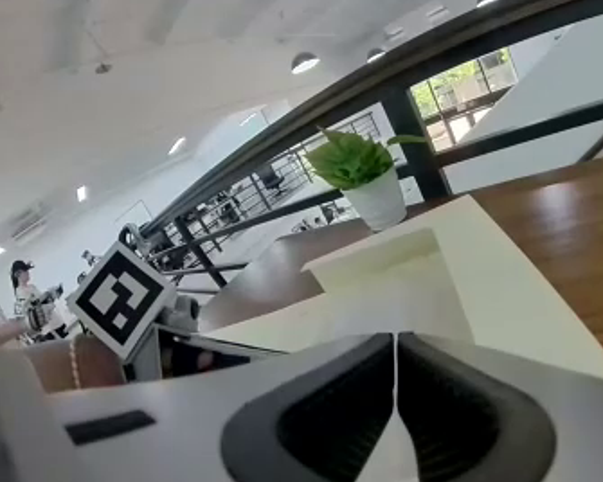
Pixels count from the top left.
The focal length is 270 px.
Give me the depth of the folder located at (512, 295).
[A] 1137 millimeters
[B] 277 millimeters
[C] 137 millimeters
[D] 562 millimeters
[C]
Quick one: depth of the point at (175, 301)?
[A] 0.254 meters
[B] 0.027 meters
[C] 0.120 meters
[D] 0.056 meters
[A]
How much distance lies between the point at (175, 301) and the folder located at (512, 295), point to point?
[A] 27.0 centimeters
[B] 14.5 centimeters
[A]
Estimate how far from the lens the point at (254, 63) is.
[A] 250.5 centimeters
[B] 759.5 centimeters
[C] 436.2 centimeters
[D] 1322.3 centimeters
[C]
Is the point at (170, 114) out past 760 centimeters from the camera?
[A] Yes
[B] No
[B]
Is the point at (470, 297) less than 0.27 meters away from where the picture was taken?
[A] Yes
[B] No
[A]
